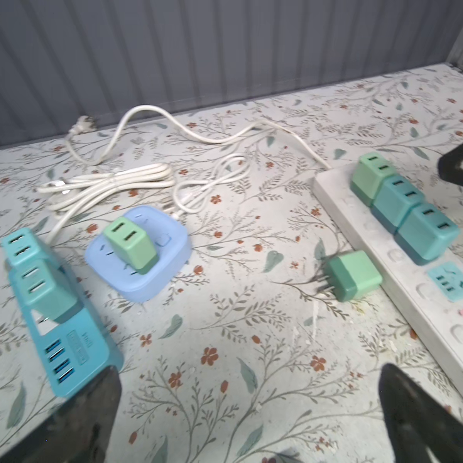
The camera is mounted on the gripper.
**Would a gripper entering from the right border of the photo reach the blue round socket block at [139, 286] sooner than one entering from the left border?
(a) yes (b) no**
(b)

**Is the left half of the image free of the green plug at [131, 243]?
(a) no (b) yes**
(a)

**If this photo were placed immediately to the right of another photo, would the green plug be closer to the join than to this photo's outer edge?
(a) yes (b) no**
(a)

